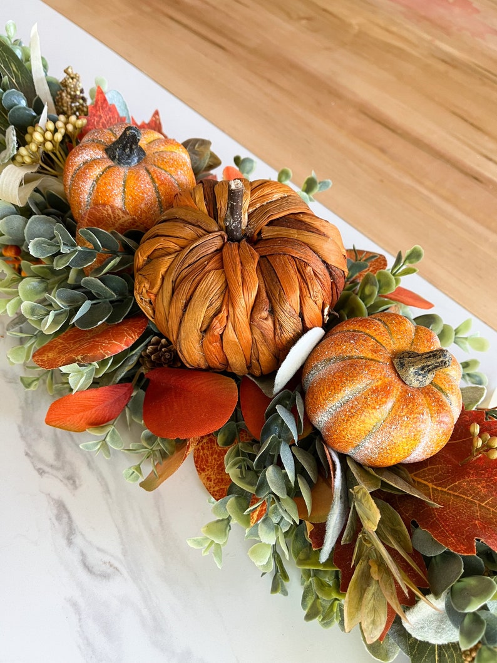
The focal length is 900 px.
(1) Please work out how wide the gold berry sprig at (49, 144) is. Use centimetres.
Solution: 3.3 cm
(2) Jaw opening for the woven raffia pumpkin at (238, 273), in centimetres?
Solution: 12.0 cm
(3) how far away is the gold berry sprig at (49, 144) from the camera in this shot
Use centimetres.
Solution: 60.4 cm
